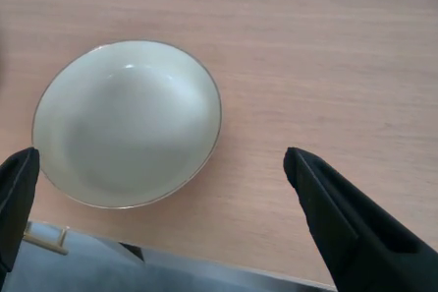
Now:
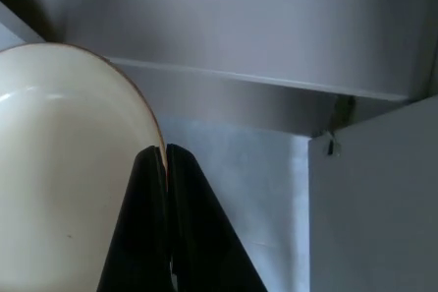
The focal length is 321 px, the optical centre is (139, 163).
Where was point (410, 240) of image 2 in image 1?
out of view
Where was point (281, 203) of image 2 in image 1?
out of view
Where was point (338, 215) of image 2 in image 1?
out of view
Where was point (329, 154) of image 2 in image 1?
out of view
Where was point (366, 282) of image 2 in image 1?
out of view
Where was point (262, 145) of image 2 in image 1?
out of view
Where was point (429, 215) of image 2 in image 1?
out of view
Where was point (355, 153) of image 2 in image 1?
out of view
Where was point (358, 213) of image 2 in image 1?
out of view
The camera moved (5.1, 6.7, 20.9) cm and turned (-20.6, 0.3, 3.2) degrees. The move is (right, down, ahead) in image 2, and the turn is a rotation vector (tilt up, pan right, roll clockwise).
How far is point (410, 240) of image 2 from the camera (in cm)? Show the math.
In image 1: out of view, so can't triangulate
Depth ≈ 33.5 cm
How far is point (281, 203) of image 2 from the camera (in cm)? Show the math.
In image 1: out of view, so can't triangulate
Depth ≈ 74.1 cm
